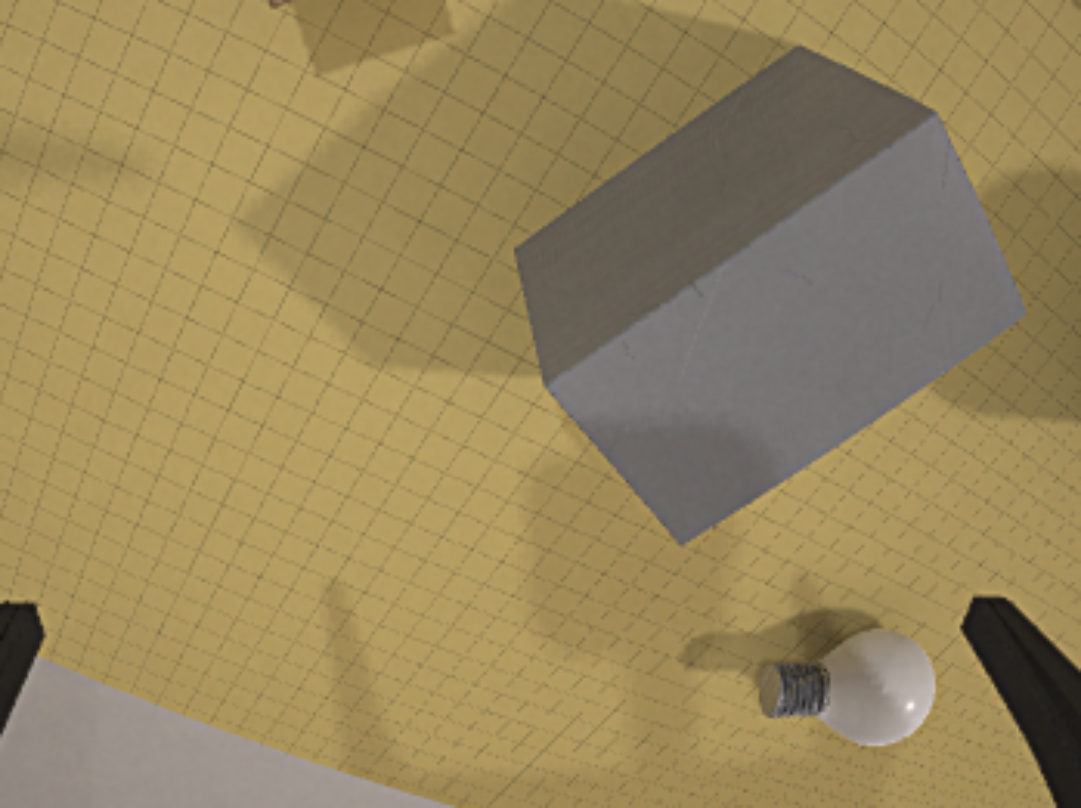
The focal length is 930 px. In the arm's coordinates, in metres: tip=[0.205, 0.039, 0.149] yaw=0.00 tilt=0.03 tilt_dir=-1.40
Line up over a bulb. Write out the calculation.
Bulb: at (856, 688)
Where the gripper would land: (474, 223)
Offset right in the image ≈ 0.116 m
Offset up in the image ≈ -0.128 m
Image right, in the arm's axes = (cos(yaw), sin(yaw)) = (cos(0.00), sin(0.00)) = (1.000, 0.000)
Image up, in the arm's axes = (-sin(yaw), cos(yaw)) = (0.000, 1.000)
Move = offset right * image right + offset up * image up = 0.116 * (1.000, 0.000) + (-0.128) * (0.000, 1.000) = (0.116, -0.128) m
New position = tip + move = (0.205, 0.039) + (0.116, -0.128) = (0.321, -0.089) m
Length of the move = sqrt(0.116^2 + (-0.128)^2) = 0.173 m
Lined up to begin with (within 0.02 m)? 0.173 >= 0.02, so no
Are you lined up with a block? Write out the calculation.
Block: at (763, 286)
Where the gripper would land: (474, 223)
Offset right in the image ≈ 0.044 m
Offset up in the image ≈ 0.013 m (as if seen from straight overhead; perspective puts the point's pixel below the landing spot)
Image right, in the arm's axes = (cos(yaw), sin(yaw)) = (cos(0.00), sin(0.00)) = (1.000, 0.000)
Image up, in the arm's axes = (-sin(yaw), cos(yaw)) = (0.000, 1.000)
Move = offset right * image right + offset up * image up = 0.044 * (1.000, 0.000) + 0.013 * (0.000, 1.000) = (0.044, 0.013) m
New position = tip + move = (0.205, 0.039) + (0.044, 0.013) = (0.249, 0.052) m
Length of the move = sqrt(0.044^2 + 0.013^2) = 0.046 m
Lined up (within 0.02 m)? 0.046 >= 0.02, so no
